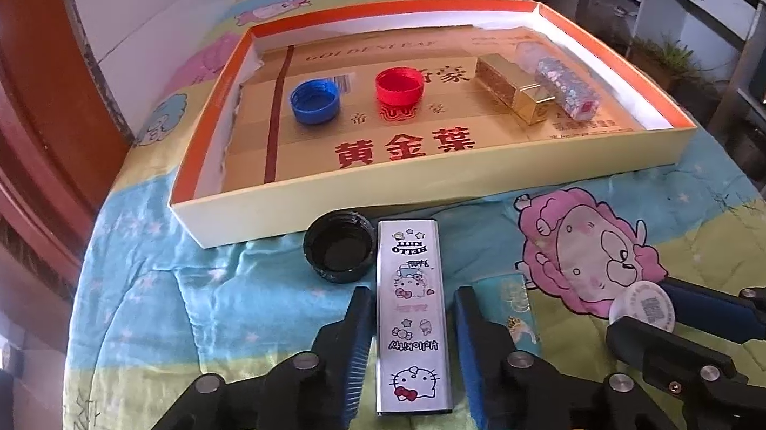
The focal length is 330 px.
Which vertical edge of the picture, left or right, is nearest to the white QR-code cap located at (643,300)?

right

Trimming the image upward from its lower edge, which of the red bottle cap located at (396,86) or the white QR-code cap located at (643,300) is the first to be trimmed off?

the white QR-code cap

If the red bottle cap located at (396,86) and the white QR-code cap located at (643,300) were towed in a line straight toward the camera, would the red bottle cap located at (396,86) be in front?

no

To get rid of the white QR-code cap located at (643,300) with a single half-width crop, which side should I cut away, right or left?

right

